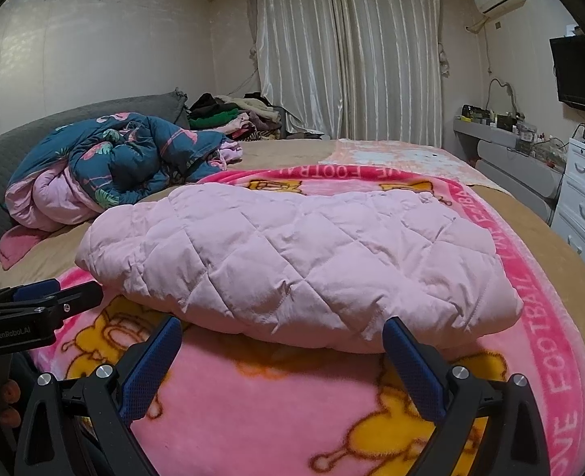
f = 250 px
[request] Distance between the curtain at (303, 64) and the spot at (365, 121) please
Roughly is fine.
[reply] roughly 973 mm
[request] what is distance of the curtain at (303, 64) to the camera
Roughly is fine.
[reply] roughly 2337 mm
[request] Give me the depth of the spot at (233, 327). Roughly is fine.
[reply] roughly 227 mm
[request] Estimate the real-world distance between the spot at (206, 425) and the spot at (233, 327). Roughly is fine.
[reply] roughly 101 mm
